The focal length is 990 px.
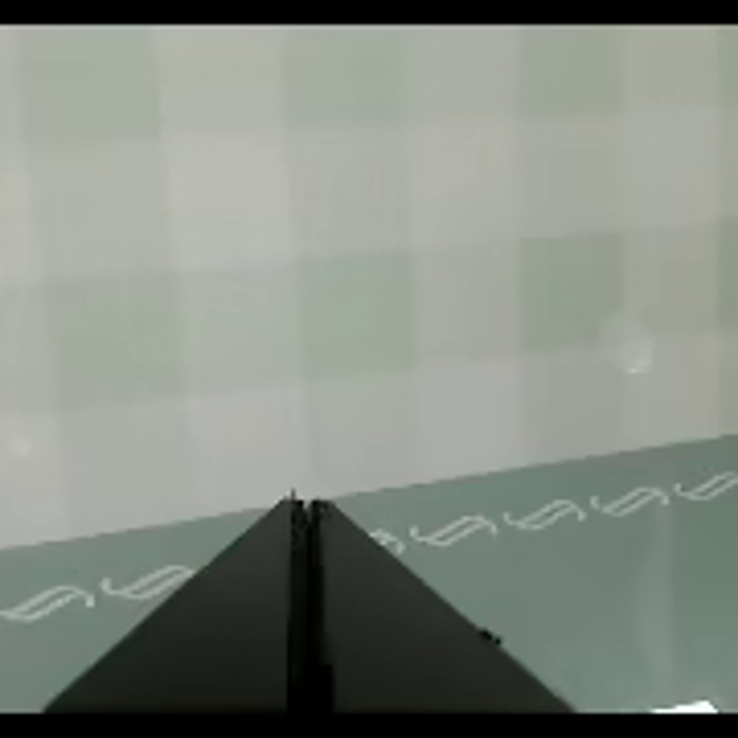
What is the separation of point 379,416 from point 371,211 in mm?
67

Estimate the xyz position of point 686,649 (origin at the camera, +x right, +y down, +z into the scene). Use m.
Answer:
(0.121, 0.107, 0.379)

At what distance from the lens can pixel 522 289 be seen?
0.338 m

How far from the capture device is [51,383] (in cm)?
29.3

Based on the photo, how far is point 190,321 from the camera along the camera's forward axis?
304mm

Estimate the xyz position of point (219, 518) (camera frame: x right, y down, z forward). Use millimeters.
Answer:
(-48, 48, 315)

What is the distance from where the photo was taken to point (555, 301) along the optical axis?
34.3cm

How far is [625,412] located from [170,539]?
167mm

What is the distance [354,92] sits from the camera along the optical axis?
0.309 metres

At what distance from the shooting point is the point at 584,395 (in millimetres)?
352

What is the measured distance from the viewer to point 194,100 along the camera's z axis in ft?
0.962

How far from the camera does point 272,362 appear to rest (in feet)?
1.030

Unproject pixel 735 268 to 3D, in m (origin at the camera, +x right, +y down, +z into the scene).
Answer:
(0.133, -0.036, 0.364)

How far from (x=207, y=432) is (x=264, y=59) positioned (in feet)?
0.381

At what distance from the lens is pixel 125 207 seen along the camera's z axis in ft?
0.959

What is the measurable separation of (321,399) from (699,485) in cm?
15.1

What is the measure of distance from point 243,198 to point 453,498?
124 mm

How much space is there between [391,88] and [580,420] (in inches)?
5.23
